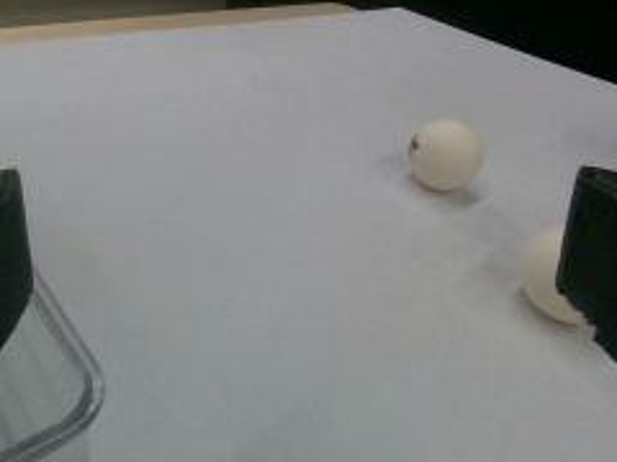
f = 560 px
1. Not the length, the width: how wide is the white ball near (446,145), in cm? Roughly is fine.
4
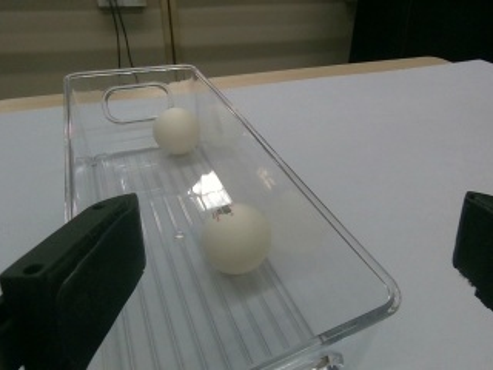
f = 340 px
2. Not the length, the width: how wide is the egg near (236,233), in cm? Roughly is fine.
4
